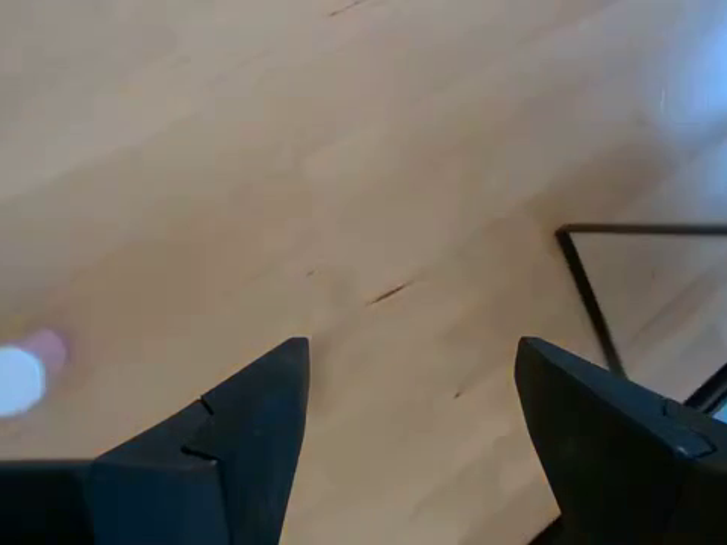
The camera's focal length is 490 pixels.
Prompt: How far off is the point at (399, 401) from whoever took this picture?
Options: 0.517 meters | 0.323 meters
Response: 0.323 meters

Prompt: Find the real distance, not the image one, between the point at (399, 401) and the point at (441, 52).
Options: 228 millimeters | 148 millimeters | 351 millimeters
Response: 228 millimeters

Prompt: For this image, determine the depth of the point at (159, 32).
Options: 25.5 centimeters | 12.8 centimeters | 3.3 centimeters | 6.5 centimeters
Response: 25.5 centimeters

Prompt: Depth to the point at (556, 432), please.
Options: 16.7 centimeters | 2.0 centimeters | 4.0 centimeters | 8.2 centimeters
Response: 8.2 centimeters

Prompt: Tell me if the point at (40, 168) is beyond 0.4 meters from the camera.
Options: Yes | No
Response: No

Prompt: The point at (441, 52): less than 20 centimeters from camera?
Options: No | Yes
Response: No

